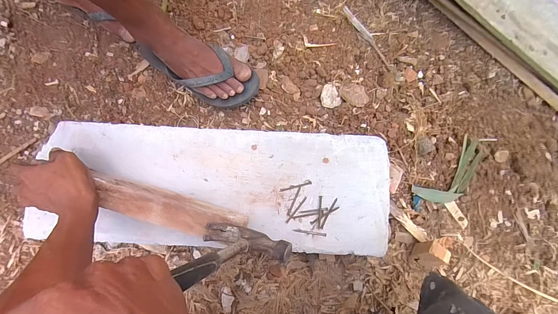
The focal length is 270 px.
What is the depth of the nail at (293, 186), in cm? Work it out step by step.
Endpoints: (279, 190), (311, 181)
Real size ≈ 5.5 cm
Size in pixels = √((311 − 279)² + (190 − 181)²) = 33 px
Depth = focal length × real size / size in pixels = 270 × 5.5 / 33 = 45.0 cm
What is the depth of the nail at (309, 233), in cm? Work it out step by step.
Endpoints: (292, 230), (326, 235)
Real size ≈ 5.5 cm
Size in pixels = √((326 − 292)² + (235 − 230)²) = 34 px
Depth = focal length × real size / size in pixels = 270 × 5.5 / 34 = 43.7 cm
